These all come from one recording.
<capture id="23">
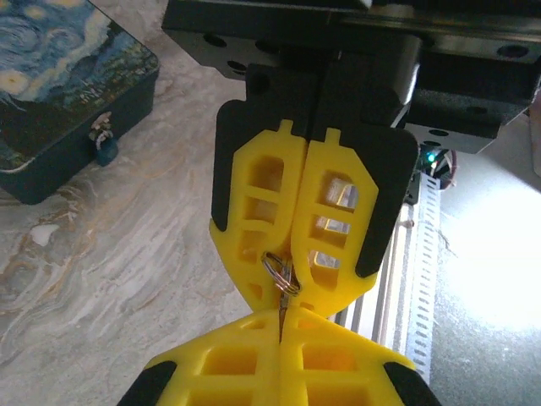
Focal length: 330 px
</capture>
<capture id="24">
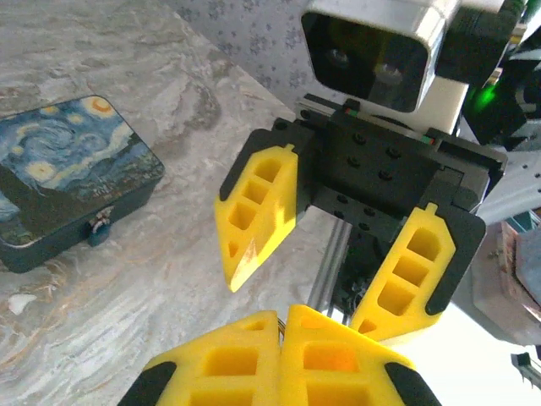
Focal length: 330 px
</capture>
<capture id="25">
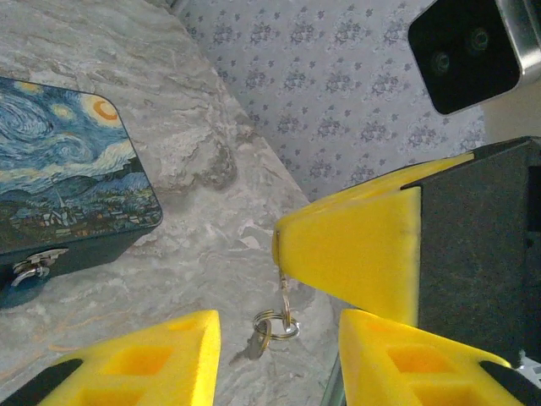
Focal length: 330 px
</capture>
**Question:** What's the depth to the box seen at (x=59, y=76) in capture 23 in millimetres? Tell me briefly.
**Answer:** 278 millimeters or so.

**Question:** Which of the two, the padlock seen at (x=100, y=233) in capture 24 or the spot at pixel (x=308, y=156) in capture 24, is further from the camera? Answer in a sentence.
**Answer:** The padlock seen at (x=100, y=233) in capture 24 is farther.

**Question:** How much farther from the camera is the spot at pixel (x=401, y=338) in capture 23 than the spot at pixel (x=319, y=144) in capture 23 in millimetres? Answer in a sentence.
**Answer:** That's about 318 millimeters.

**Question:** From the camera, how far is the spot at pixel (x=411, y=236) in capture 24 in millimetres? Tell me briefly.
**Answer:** Estimated at 124 millimeters.

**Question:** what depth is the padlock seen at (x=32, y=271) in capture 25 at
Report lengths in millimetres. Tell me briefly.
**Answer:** About 209 millimeters.

